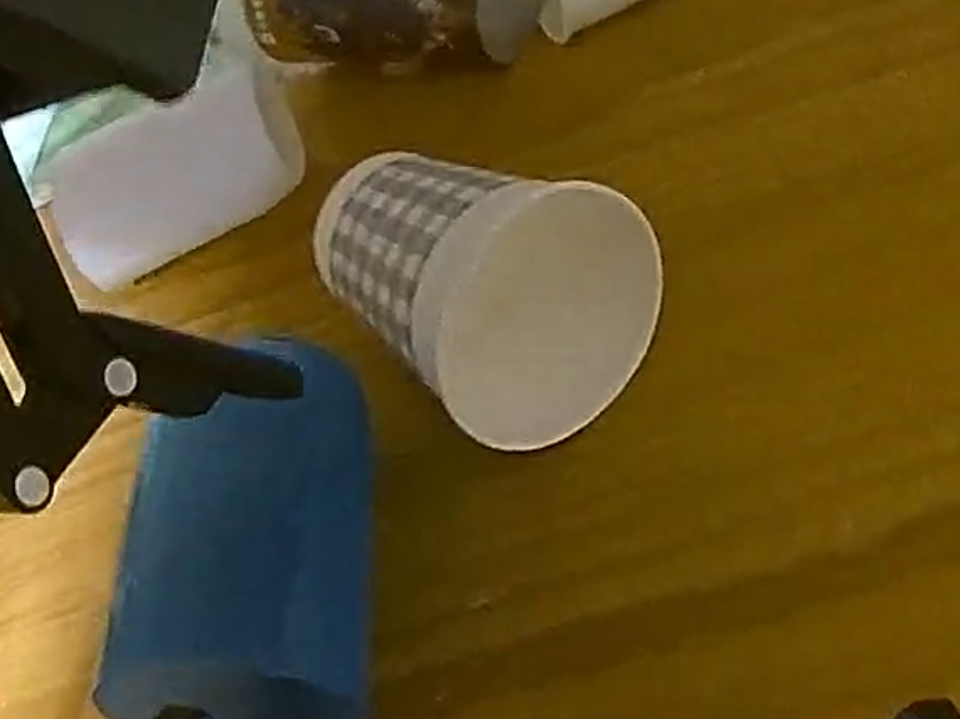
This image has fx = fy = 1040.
A grasp on the white cup @ (x=512, y=297) requires a jaw opening of about 2.5 inches.
The span of the white cup @ (x=512, y=297) along its longest direction is 3.7 inches.
The depth of the white cup @ (x=512, y=297) is 10.1 inches.
